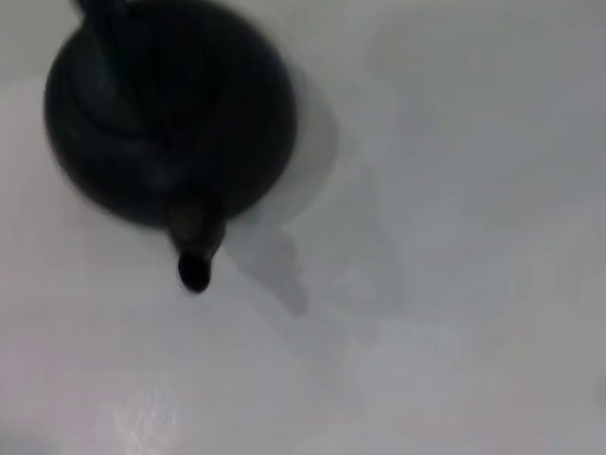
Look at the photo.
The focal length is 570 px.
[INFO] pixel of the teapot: (171, 108)
